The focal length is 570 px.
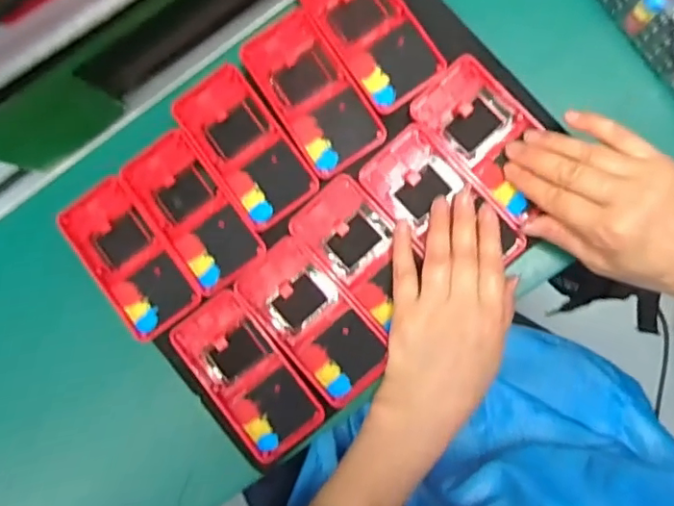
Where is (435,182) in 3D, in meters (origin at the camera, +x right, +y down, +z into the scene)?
(0.075, -0.054, 0.434)

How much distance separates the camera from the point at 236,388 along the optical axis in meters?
0.438

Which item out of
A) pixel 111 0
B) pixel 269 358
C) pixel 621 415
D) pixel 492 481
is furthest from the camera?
pixel 621 415

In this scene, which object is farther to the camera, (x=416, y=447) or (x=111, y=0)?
(x=416, y=447)

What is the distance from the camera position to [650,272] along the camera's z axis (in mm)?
377

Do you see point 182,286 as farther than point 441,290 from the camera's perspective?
Yes

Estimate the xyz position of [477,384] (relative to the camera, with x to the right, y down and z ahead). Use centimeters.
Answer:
(9.8, 9.2, 39.7)

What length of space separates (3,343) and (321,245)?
1.218 feet

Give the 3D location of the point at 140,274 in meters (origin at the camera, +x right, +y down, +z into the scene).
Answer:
(-0.154, 0.017, 0.447)

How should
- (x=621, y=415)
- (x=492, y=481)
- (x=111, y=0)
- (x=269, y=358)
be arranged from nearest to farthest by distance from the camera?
(x=111, y=0) < (x=492, y=481) < (x=269, y=358) < (x=621, y=415)

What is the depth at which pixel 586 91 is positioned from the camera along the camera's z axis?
463mm

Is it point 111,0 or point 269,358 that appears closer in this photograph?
point 111,0

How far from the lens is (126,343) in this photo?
65.5 centimetres

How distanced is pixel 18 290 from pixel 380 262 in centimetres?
36.0

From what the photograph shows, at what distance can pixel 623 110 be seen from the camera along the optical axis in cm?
45.1

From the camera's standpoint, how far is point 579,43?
0.465 m

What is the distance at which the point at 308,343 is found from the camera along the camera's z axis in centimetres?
43.3

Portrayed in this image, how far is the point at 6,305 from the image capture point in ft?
1.812

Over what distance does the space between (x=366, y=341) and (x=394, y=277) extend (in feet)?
0.176

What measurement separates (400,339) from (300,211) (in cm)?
12.3

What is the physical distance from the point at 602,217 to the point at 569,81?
0.510ft

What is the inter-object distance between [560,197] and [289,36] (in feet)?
0.779

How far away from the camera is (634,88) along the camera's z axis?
44.7 cm
